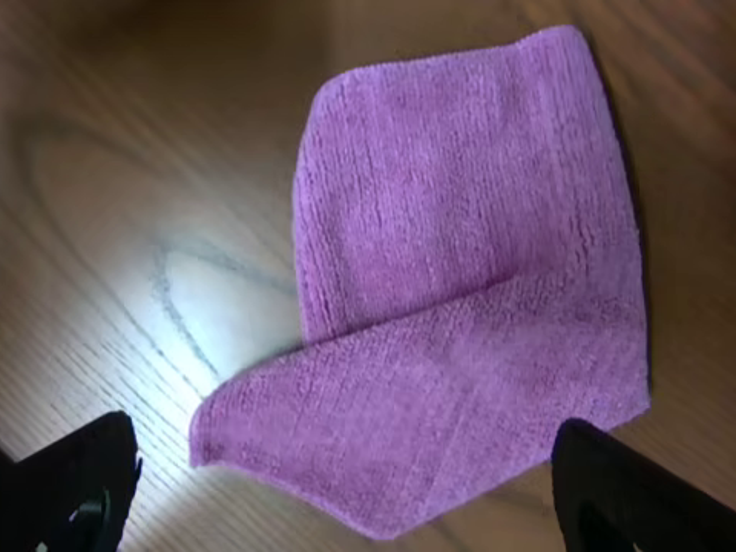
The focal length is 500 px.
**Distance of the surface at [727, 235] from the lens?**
~25.8 cm.

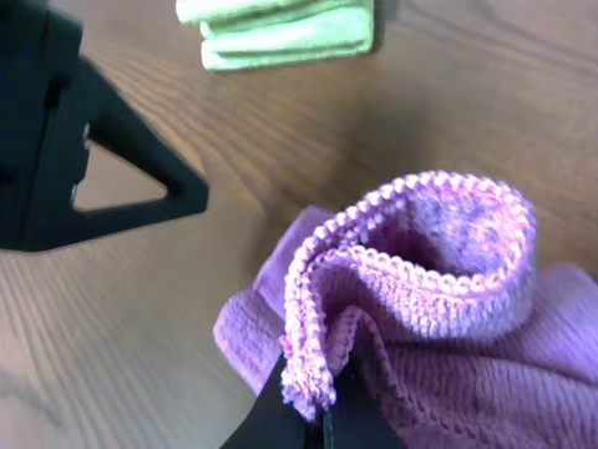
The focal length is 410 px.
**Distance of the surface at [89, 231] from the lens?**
~13.5 cm.

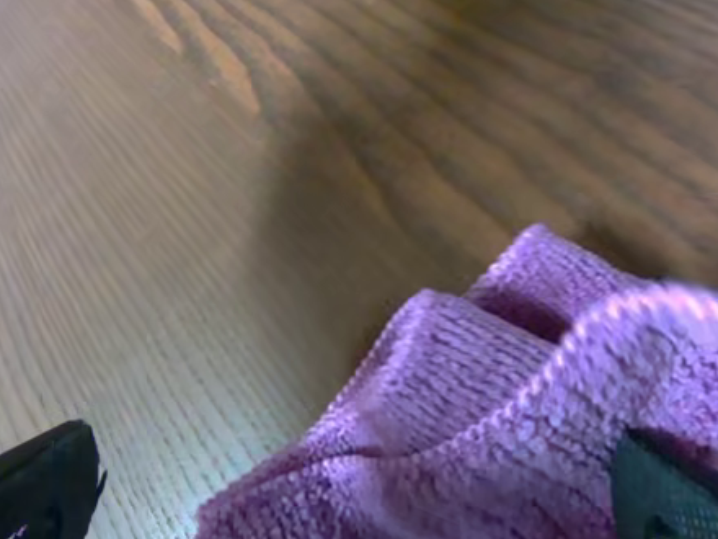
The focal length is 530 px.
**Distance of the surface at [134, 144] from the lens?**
~21.3 cm.

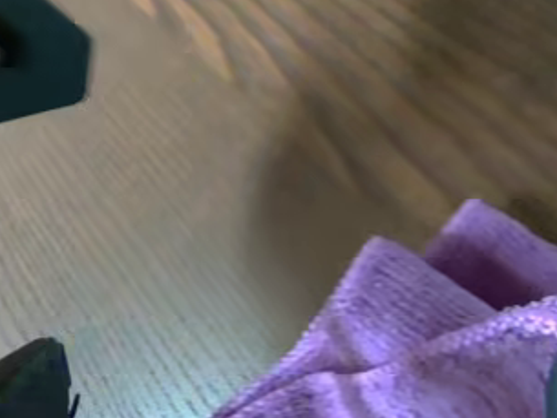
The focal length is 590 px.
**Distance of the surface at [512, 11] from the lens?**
~21.4 cm.

